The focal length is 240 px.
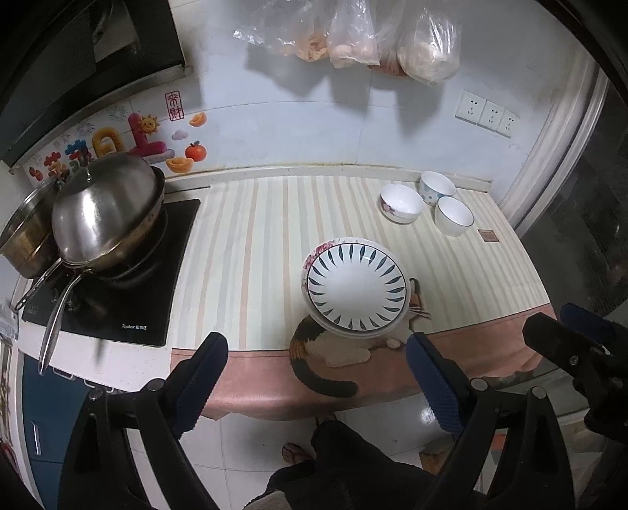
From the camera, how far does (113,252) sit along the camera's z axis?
0.320 m

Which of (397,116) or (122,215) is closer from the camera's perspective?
(122,215)

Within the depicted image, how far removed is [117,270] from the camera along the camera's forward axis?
37.4cm

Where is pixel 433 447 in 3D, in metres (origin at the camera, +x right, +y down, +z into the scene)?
(0.580, 0.892, 0.836)

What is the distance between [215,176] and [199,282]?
1.070ft

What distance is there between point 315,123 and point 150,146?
1.487 feet

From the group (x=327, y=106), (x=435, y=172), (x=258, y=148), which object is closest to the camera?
(x=327, y=106)

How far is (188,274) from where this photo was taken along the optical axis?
45.7 centimetres

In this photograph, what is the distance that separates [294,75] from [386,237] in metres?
0.434

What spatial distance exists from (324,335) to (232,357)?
16.4 centimetres

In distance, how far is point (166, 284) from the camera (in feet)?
1.428

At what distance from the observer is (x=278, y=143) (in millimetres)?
560

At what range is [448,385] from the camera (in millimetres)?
71

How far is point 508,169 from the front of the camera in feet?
2.054

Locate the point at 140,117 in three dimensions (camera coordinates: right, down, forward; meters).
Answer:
(-0.445, -0.380, 0.402)

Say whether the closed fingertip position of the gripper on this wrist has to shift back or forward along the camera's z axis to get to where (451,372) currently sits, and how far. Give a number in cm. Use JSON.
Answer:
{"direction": "back", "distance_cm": 5.3}

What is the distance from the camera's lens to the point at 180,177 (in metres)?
0.585

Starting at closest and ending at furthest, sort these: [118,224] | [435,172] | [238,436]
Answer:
1. [118,224]
2. [435,172]
3. [238,436]

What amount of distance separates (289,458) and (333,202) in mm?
1027

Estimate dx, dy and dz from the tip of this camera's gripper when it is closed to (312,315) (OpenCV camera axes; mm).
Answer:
(-4, 43, 254)

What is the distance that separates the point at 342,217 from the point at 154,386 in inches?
21.44

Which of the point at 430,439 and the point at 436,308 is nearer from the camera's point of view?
the point at 436,308

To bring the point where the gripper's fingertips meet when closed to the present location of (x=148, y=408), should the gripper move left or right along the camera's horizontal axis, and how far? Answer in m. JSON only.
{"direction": "left", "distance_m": 0.054}

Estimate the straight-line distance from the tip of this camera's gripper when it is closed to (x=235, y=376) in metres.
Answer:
0.297

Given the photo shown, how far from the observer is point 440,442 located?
0.855 meters

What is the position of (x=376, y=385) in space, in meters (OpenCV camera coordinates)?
(0.102, 0.198, 0.359)
